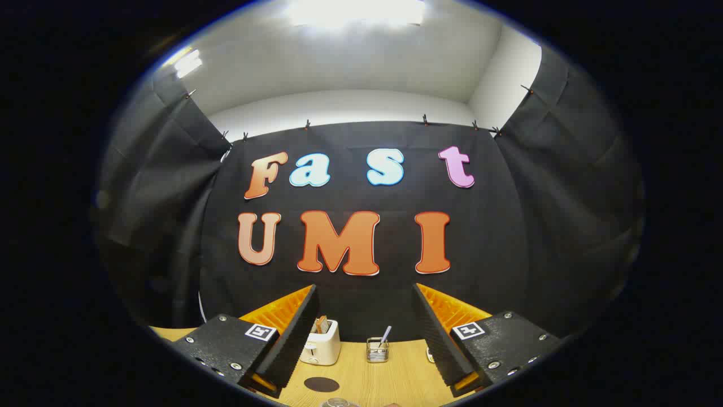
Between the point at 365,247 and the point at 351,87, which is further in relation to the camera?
the point at 351,87

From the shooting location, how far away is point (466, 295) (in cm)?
61.5

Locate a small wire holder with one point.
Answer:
(377, 350)

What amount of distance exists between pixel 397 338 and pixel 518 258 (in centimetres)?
69.7

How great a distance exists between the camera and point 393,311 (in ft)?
2.026

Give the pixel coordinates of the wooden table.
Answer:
(390, 379)

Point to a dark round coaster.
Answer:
[321,384]

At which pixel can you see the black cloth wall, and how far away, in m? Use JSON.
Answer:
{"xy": [508, 238], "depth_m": 0.684}

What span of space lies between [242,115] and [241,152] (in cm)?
153.6

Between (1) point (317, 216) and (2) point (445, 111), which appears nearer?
(1) point (317, 216)

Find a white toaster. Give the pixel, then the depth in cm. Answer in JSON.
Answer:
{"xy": [322, 346], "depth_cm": 37.1}

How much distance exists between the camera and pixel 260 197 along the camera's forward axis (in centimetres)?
87.9

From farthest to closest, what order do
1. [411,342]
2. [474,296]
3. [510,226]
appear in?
[510,226], [474,296], [411,342]

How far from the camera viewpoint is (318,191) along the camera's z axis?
843 mm

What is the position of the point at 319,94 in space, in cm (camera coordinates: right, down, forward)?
(-61.5, -174.6, 190.4)

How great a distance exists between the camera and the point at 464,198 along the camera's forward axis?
0.784 metres

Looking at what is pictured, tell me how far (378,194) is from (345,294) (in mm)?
500

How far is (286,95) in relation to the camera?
1.921 metres

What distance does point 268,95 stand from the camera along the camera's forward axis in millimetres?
1845

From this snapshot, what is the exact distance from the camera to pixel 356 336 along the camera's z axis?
584mm

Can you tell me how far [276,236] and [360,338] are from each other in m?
0.631

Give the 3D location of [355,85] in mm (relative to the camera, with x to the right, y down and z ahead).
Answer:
(-140, -1842, 1842)
